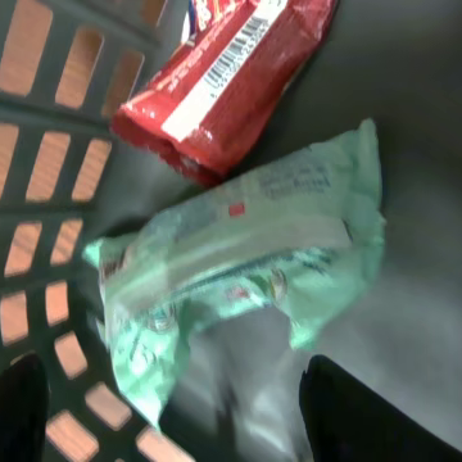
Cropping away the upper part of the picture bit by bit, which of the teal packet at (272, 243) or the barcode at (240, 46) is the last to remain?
the teal packet
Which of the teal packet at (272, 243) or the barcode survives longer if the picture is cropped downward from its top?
the teal packet
